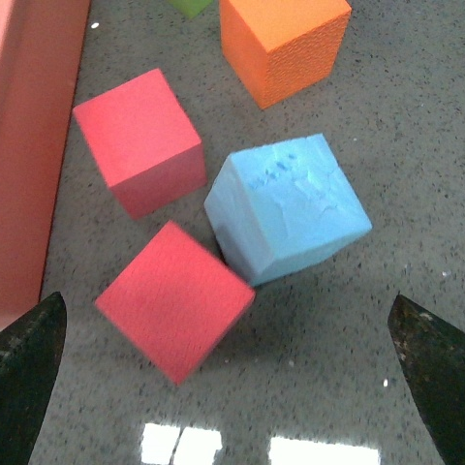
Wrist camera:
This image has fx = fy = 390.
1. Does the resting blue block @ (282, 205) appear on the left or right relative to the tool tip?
Looks like right.
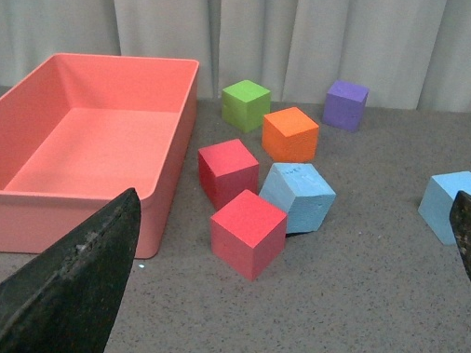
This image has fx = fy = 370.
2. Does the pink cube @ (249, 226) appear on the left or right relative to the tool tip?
Looks like left.
